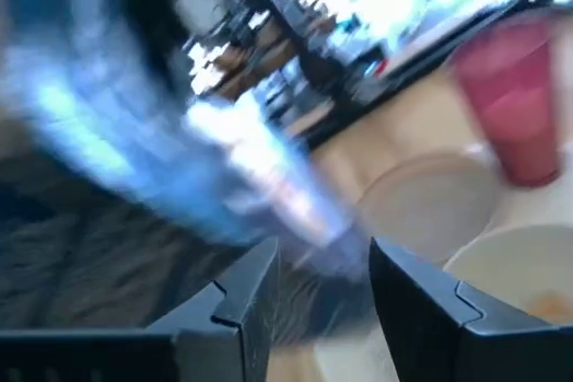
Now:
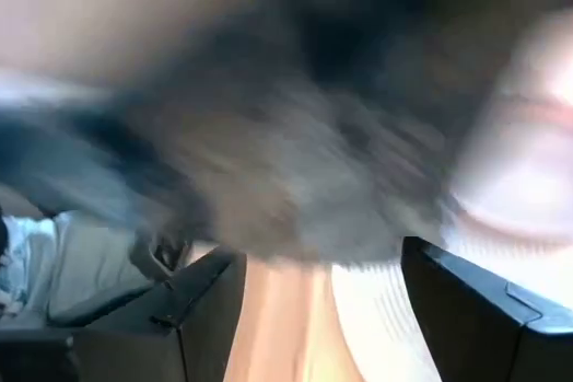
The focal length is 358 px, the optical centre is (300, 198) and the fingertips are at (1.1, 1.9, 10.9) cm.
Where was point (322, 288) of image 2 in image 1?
[310, 369]
